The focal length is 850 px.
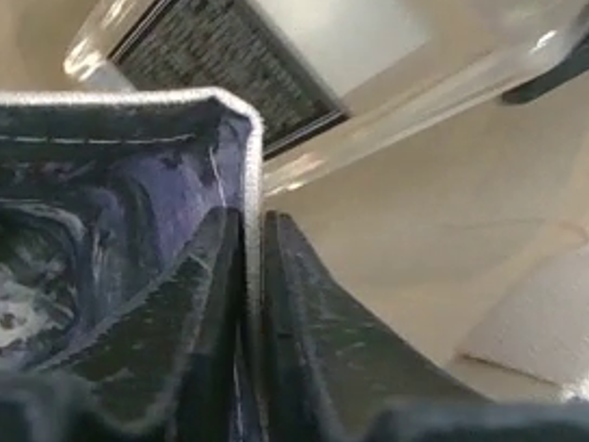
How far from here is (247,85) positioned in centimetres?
19.6

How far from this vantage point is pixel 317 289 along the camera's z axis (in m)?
0.107

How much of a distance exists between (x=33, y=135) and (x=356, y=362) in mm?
86

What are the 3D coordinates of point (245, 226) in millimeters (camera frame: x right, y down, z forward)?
(-8, 1, 135)

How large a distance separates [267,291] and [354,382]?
27 millimetres

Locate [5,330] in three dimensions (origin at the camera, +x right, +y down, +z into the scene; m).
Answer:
(-0.128, 0.048, 0.376)

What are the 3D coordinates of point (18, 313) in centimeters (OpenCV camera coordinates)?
(-12.1, 4.0, 37.3)

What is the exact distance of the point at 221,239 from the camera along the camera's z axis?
12.6cm

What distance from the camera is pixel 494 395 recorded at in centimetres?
18.3

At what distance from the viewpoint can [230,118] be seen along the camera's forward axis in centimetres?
14.4

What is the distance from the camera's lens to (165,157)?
159mm

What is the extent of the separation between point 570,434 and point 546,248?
0.660 ft

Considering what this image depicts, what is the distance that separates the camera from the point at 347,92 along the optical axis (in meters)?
0.180

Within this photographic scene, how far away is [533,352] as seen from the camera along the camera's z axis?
18.6 cm

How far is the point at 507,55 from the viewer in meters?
0.150
